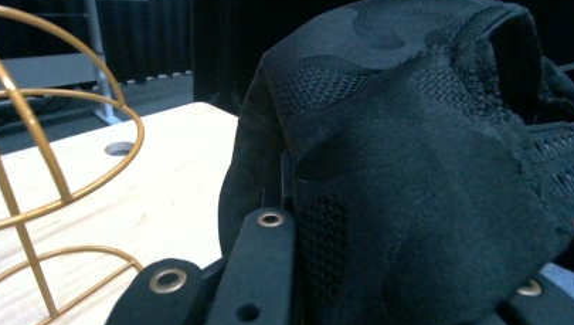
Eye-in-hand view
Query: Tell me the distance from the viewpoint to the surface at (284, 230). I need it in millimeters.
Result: 77 mm
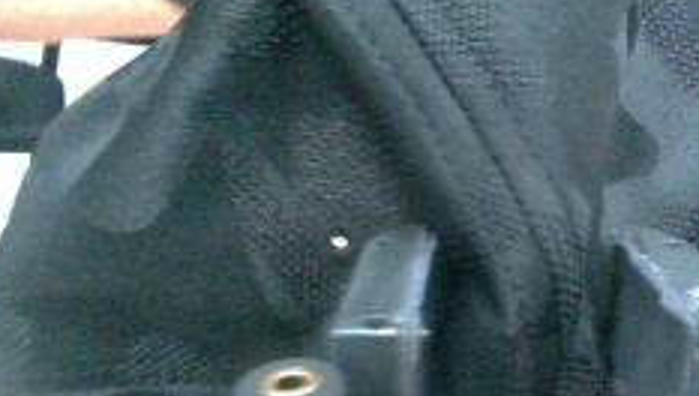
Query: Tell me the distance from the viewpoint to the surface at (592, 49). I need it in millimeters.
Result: 102 mm
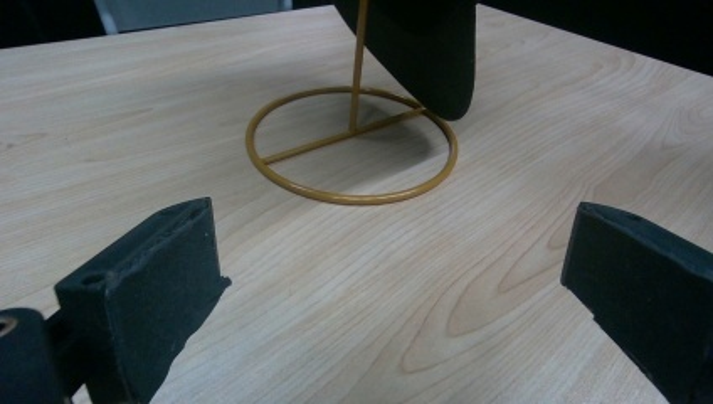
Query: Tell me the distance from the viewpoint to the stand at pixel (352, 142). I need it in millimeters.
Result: 280 mm
